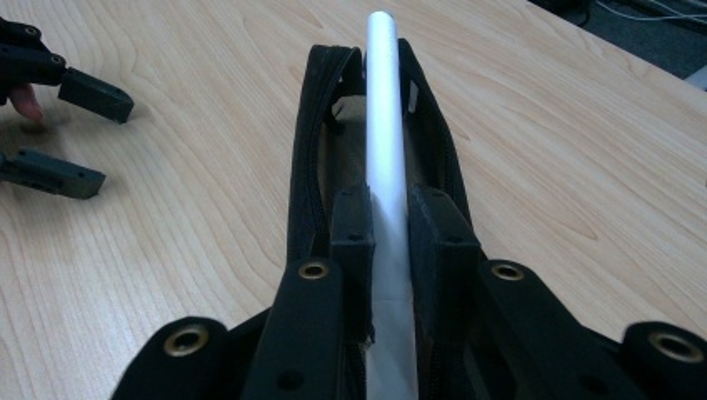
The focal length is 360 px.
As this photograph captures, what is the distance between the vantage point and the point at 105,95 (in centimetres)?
23.9

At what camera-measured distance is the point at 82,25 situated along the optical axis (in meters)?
0.330

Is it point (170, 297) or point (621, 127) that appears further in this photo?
point (621, 127)

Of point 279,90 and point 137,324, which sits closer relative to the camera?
point 137,324

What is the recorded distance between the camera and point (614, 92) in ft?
0.923

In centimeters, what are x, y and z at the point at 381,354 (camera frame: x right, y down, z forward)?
(0.7, 3.8, 8.8)

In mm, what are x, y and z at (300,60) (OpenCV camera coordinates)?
(-43, -115, 300)

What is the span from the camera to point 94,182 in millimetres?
208

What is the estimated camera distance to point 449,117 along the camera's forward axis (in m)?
0.263

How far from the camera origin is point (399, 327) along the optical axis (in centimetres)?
9.0

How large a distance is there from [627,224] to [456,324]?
0.639ft

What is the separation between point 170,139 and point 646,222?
12.06 inches

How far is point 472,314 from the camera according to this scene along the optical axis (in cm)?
7.7

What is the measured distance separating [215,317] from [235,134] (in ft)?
0.418

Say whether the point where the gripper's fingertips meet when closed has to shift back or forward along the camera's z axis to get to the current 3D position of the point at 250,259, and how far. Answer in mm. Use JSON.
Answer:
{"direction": "forward", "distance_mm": 85}

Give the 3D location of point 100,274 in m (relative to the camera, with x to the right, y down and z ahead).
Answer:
(-0.135, 0.040, 0.192)

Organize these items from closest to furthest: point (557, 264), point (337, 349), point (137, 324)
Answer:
point (337, 349) → point (137, 324) → point (557, 264)

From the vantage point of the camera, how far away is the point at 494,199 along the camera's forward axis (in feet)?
0.730

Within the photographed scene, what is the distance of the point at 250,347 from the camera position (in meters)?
0.068

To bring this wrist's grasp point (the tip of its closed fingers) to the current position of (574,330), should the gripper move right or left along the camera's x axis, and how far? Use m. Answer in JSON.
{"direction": "right", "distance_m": 0.026}

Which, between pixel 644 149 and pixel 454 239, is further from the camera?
pixel 644 149

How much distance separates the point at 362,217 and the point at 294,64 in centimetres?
24.8

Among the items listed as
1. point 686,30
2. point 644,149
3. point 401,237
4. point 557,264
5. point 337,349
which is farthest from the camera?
point 686,30

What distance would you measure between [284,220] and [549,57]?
0.263 m

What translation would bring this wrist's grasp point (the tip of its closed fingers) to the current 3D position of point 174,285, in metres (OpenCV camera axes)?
(-0.102, 0.039, 0.076)

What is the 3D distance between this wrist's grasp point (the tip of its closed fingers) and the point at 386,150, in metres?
0.023

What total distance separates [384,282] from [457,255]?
0.027 metres
